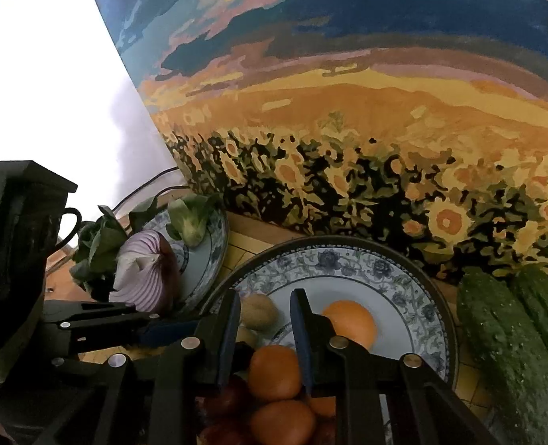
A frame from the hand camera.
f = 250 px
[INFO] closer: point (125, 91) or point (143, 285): point (143, 285)
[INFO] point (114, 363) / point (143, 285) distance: 118 mm
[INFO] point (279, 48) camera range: 103 mm
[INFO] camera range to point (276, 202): 207 mm
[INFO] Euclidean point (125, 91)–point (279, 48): 261 mm
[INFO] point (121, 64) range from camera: 220 mm
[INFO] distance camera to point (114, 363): 58 mm
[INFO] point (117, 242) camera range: 204 mm
